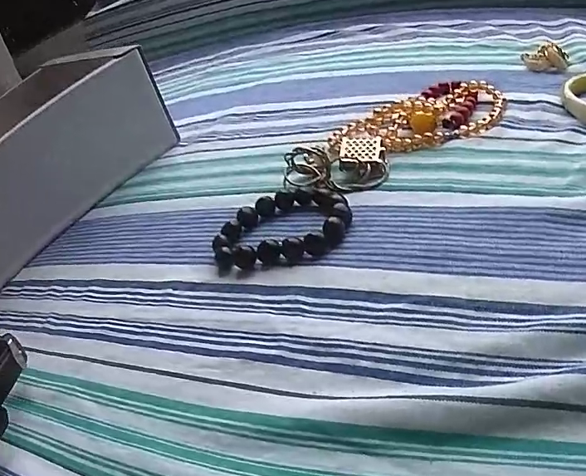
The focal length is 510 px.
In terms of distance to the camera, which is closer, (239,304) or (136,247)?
(239,304)

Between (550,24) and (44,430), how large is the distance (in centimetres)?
55.9

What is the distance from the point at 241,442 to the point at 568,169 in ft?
0.752

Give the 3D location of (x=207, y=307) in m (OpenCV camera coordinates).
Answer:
(-0.045, 0.035, 0.263)

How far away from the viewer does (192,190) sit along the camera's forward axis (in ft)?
1.217

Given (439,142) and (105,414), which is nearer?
(105,414)

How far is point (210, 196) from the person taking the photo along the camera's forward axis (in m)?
0.355

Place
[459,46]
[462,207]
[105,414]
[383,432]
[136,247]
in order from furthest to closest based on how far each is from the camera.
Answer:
[459,46] → [136,247] → [462,207] → [105,414] → [383,432]

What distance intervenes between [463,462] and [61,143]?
36.6 cm

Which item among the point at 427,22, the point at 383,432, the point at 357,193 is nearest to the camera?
the point at 383,432

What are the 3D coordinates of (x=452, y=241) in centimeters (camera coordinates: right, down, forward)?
(7.8, 0.0, 24.3)

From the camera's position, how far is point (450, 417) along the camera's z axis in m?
0.170

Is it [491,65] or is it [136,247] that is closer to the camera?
[136,247]

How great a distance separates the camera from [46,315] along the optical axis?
1.043 feet

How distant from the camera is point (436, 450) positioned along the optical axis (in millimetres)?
163

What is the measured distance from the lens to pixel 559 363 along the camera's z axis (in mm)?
174

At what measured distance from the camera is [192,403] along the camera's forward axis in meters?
0.217

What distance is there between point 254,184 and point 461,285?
172 millimetres

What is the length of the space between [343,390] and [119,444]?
0.108 m

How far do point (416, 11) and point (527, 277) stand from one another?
0.477 metres

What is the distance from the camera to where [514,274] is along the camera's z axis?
215 millimetres

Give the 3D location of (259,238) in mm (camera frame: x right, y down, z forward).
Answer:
(-19, 0, 295)

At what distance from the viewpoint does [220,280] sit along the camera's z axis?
27.8cm
